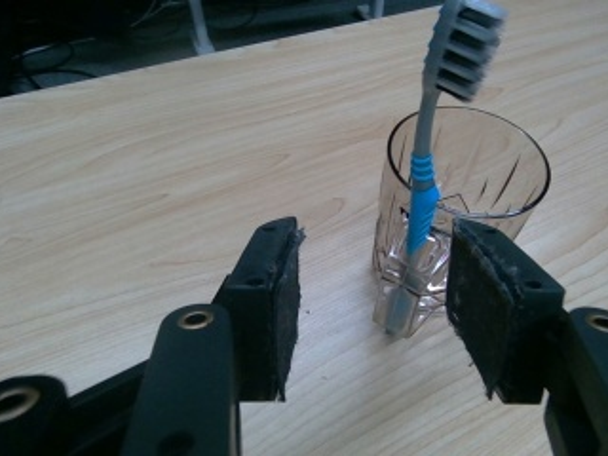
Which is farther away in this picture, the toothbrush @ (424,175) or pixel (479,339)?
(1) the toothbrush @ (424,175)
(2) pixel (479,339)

1

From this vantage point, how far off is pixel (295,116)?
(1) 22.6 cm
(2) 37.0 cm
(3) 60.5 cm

2

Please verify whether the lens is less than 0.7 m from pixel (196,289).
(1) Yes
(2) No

1

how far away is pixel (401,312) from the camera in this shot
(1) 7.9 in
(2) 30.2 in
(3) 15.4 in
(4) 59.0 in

1

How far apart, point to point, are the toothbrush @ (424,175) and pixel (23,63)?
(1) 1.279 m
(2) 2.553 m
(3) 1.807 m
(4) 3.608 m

3

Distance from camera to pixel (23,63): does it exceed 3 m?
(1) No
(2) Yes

1

